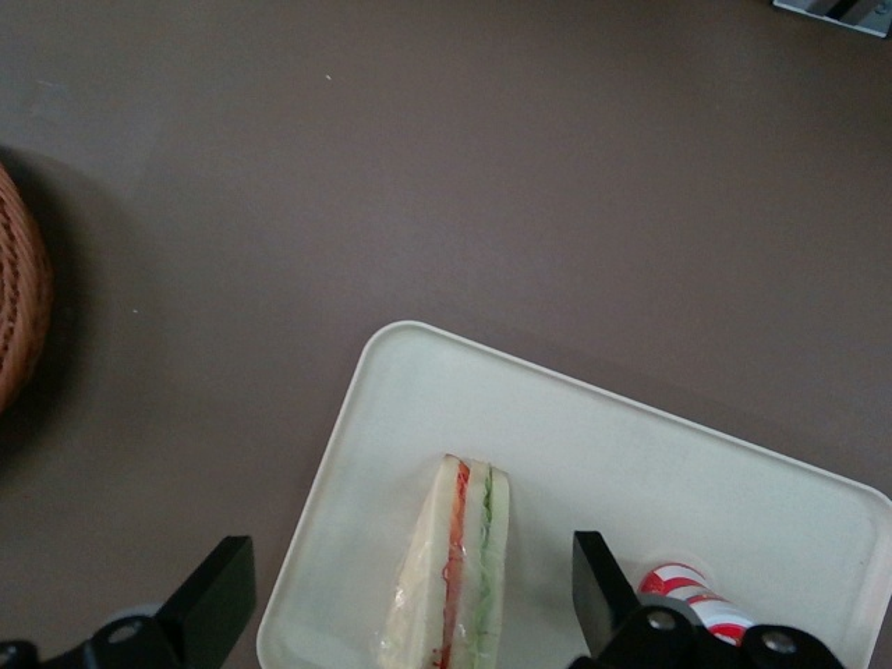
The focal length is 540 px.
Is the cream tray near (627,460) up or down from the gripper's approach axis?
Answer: down
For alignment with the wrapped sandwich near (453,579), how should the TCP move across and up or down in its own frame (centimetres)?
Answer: 1.5 centimetres right, 10.2 centimetres down
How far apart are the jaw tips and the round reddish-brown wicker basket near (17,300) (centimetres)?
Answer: 32.3 centimetres
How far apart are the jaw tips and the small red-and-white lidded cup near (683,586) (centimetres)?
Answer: 24.1 centimetres
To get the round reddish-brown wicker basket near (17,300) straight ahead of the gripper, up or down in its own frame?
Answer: up
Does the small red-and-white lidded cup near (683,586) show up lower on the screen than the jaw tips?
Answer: yes
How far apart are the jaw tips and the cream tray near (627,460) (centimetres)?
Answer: 24.5 centimetres
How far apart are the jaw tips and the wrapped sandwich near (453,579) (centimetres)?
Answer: 16.1 centimetres
